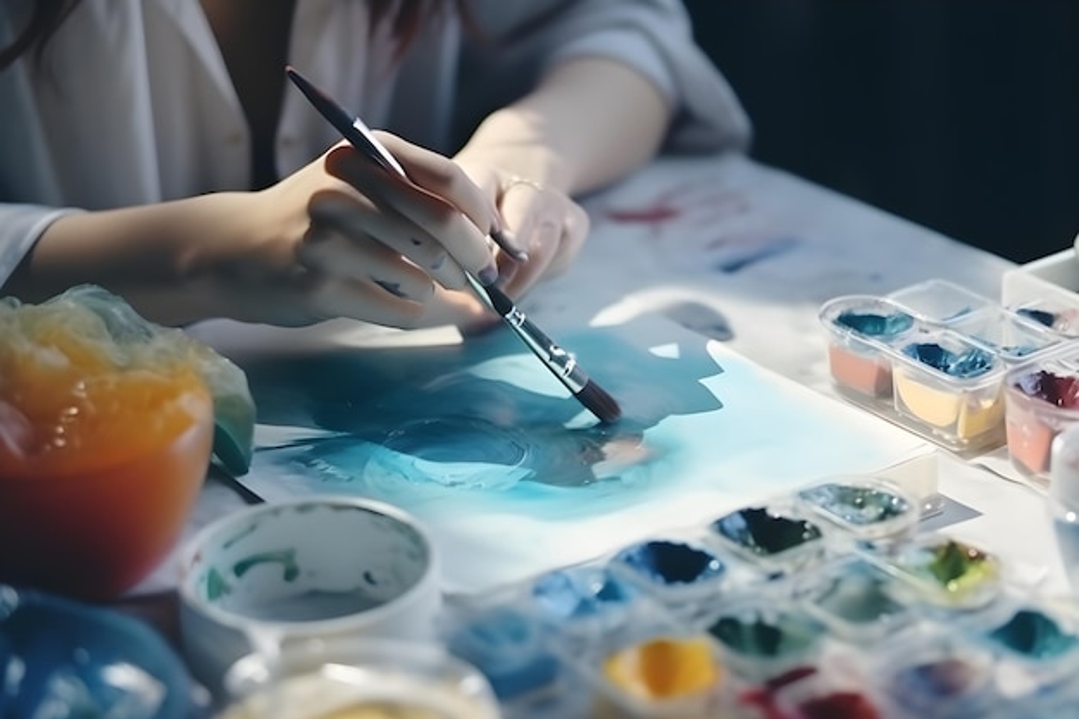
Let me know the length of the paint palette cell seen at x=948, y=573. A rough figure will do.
4 centimetres.
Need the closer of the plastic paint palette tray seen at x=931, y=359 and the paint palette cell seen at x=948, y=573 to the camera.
The paint palette cell.
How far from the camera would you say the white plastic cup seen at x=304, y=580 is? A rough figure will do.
80 centimetres.
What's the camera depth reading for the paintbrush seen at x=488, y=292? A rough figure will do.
92 centimetres.
